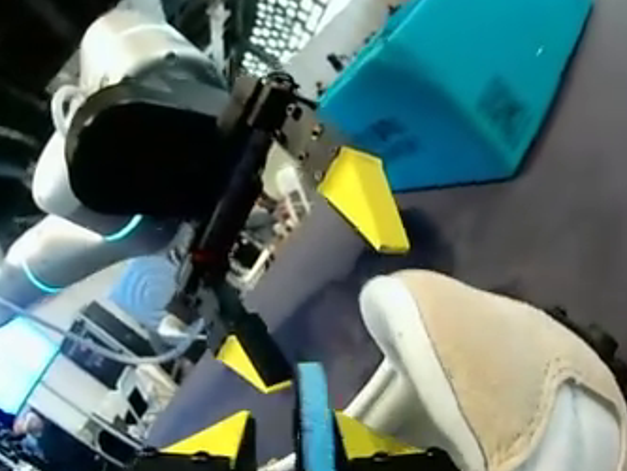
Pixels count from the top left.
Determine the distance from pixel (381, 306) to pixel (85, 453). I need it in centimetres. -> approximately 299.8 centimeters
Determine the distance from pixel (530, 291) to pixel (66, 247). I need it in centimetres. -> approximately 46.5 centimeters
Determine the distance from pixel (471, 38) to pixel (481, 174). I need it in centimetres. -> approximately 11.3 centimeters
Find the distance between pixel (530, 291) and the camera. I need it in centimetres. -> approximately 19.9 centimeters
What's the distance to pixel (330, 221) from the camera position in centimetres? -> approximately 65.8 centimeters
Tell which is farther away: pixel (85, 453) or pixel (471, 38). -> pixel (85, 453)
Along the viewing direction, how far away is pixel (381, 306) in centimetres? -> approximately 8.7 centimeters
